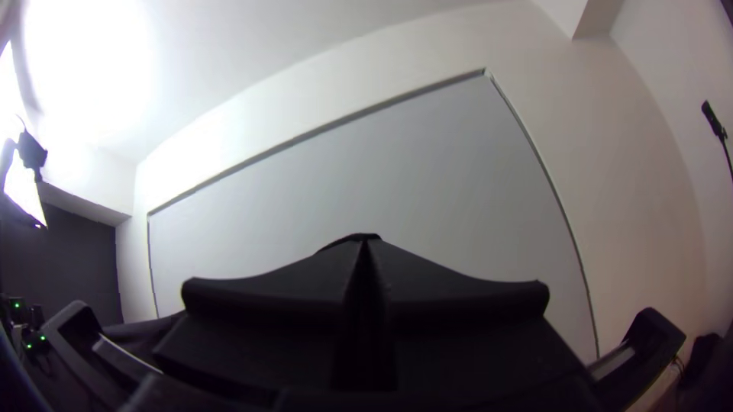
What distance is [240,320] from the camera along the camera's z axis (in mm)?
36

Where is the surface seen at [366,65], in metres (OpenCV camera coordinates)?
(-0.001, -0.444, 0.998)

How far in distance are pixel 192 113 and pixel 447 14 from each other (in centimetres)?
138.3

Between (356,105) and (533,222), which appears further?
(356,105)

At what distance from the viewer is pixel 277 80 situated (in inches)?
42.09

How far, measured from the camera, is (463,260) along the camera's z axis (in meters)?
0.74

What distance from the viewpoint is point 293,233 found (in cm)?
86.7

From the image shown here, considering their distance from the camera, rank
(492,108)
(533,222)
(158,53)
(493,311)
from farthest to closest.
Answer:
(158,53), (492,108), (533,222), (493,311)

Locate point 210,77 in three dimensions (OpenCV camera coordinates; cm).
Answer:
(-79.3, -49.4, 109.0)

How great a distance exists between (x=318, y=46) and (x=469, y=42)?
68.2 centimetres

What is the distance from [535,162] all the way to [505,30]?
0.65m

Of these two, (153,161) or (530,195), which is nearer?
(530,195)

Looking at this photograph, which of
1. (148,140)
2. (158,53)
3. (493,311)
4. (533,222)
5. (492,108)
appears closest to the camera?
(493,311)

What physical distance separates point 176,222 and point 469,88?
1.42 m

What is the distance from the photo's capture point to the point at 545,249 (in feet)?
2.25

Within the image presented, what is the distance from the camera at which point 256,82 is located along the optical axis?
1132mm

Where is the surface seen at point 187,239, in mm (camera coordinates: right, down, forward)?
(-812, 294, 958)

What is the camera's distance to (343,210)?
2.823 ft

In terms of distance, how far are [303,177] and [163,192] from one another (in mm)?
817

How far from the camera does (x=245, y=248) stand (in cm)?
88.6

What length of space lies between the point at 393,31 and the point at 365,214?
0.80 meters

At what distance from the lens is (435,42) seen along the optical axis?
3.209 ft

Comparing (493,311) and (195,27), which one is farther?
(195,27)
